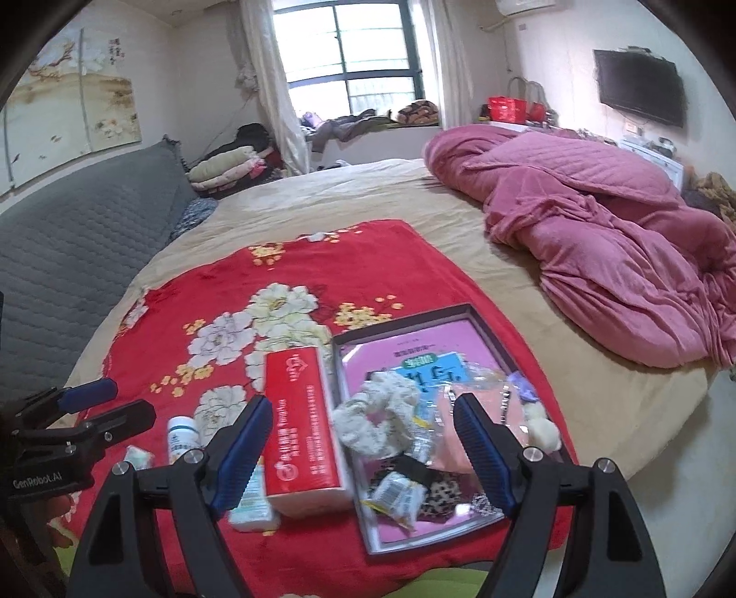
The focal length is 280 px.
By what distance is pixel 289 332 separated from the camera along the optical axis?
1.590 feet

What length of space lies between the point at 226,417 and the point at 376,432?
0.759 ft

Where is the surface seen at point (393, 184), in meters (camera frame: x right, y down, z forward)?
(0.127, -0.615, 1.156)

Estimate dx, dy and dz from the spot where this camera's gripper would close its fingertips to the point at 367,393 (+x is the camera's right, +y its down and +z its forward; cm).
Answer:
(0.1, 3.6, 15.1)

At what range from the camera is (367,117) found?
2.47 metres

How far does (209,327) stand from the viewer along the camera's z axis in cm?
53.7

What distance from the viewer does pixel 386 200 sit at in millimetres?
975

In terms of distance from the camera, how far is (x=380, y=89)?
265.9 centimetres

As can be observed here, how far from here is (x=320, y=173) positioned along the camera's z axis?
5.096 feet

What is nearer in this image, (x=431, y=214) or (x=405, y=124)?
(x=431, y=214)

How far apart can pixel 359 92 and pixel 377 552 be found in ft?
12.83

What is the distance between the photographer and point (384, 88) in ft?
8.71

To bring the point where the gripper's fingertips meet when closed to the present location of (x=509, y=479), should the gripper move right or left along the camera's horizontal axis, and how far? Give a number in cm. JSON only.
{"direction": "right", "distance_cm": 4.2}

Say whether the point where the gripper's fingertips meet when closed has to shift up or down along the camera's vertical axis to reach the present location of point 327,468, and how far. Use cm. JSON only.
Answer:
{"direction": "down", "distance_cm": 9.1}

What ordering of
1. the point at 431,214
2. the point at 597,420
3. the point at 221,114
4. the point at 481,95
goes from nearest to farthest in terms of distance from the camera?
the point at 597,420 < the point at 431,214 < the point at 221,114 < the point at 481,95

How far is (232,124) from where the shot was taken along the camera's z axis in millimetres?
2013

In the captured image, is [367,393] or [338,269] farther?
[338,269]

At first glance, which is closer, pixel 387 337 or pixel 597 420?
pixel 597 420

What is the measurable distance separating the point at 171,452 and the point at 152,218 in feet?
4.43

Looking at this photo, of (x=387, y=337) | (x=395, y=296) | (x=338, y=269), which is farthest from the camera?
(x=338, y=269)

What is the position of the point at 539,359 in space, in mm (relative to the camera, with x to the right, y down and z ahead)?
(257, 56, 357)

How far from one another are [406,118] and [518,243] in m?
2.65

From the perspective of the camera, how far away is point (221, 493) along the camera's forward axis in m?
0.06

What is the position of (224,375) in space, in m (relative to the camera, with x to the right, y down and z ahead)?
(-0.233, 0.089, 0.420)

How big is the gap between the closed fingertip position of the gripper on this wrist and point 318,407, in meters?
0.16

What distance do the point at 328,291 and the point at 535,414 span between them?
436mm

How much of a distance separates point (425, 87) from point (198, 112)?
105.80 inches
